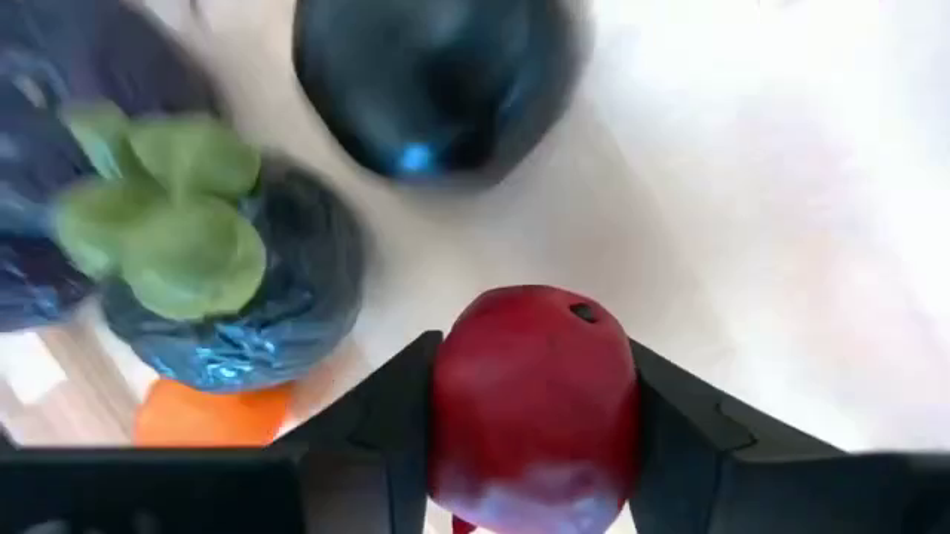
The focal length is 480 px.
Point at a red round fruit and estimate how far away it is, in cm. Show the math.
Pixel: (536, 393)
Edge pixels: (434, 409), (639, 409)
Size in the image = 639 − 434 = 205 px
Physical size ≈ 3.4 cm
Depth = focal length × physical size ÷ size in the image = 480 × 3.4 ÷ 205 = 8.0 cm
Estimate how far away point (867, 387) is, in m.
0.120
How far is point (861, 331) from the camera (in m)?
0.118
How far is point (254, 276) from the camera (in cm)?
9.8
